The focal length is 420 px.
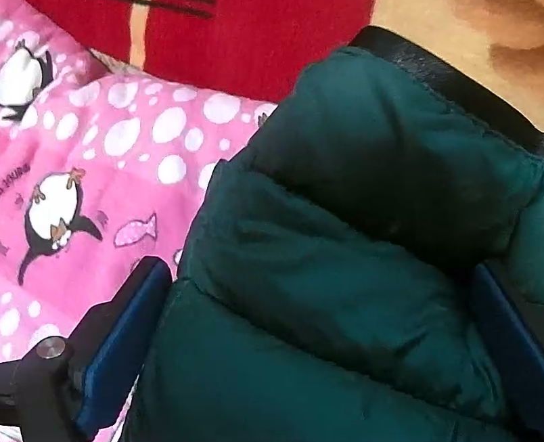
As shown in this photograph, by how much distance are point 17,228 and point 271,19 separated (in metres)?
0.165

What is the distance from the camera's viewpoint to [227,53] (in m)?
0.213

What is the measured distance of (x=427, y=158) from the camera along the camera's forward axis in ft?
0.330

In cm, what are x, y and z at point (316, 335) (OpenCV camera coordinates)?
(1.0, 2.6, 9.3)

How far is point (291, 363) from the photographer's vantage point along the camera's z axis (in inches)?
3.50

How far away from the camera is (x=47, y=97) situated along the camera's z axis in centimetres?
20.4

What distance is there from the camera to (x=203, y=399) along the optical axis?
84mm

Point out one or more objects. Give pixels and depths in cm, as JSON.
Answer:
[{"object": "dark green quilted puffer jacket", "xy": [391, 256], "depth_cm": 10.5}]

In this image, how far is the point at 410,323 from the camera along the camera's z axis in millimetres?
94

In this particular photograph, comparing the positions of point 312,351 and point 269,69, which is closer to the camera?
point 312,351

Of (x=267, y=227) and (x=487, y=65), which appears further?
(x=487, y=65)

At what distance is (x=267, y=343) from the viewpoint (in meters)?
0.094

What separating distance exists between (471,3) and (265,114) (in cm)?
11.6

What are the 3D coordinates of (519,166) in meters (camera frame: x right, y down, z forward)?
(0.066, -0.013, 0.097)

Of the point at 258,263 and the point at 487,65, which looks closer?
the point at 258,263

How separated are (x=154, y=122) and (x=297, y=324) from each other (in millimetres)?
139

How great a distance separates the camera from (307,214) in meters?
0.105
